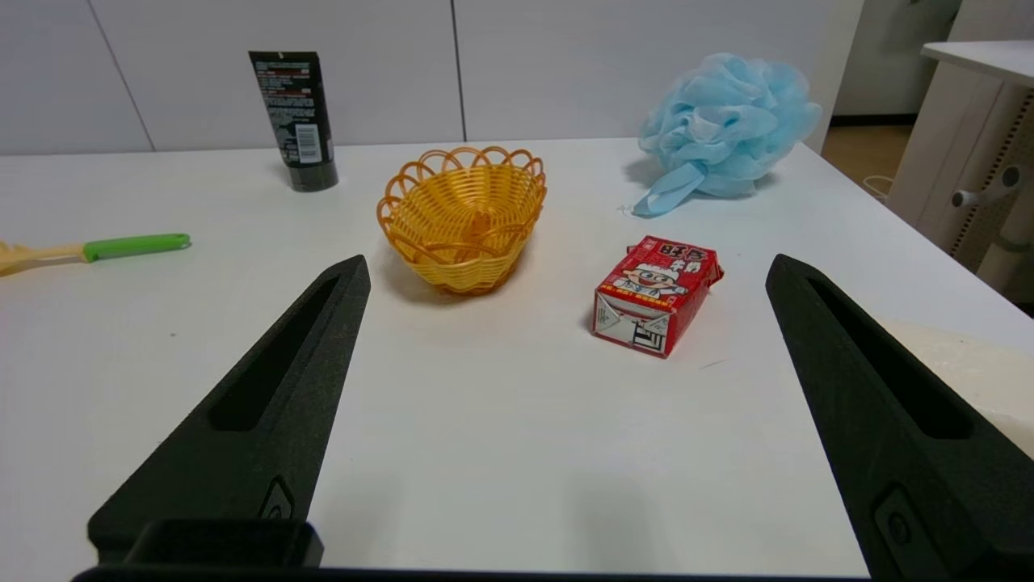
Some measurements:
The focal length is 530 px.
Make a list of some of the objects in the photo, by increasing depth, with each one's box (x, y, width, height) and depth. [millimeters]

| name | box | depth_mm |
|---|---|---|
| red milk carton | [592, 236, 132, 121] | 290 |
| green handled spatula | [0, 234, 191, 38] | 417 |
| yellow wicker basket | [377, 146, 169, 148] | 422 |
| blue bath sponge | [633, 53, 189, 164] | 429 |
| black cosmetic tube | [249, 51, 89, 141] | 480 |

